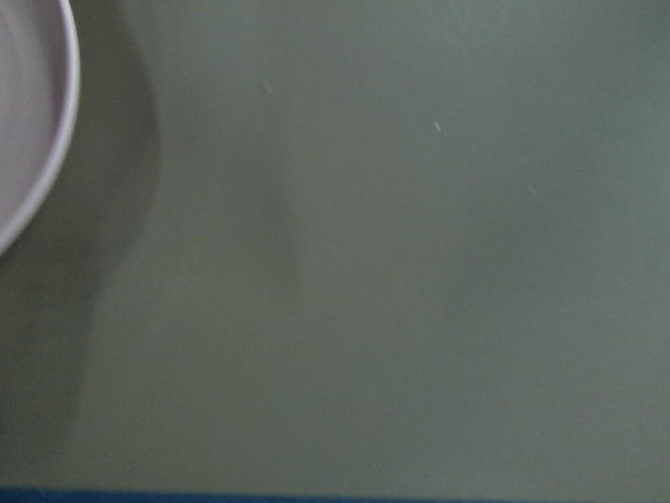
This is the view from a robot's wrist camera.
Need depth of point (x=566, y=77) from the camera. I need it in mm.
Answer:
286 mm
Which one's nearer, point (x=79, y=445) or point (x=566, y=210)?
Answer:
point (x=79, y=445)
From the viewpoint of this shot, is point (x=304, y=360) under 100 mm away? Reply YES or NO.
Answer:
NO
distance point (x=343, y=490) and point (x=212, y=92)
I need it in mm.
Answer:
199 mm
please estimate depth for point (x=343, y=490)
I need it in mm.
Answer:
254 mm
